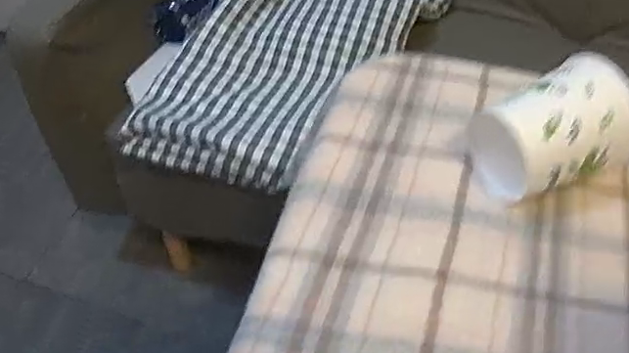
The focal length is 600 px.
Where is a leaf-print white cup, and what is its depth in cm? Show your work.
Pixel: (568, 127)
Edges: (536, 80), (571, 182)
Apparent size = sqrt((571 - 536)^2 + (182 - 80)^2) = 108 px
Physical size: about 5.8 cm
Depth = focal length * physical size / apparent size = 600 * 5.8 / 108 = 32.2 cm
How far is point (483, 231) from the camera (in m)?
0.32
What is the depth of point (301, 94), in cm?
71.0
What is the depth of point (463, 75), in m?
0.42
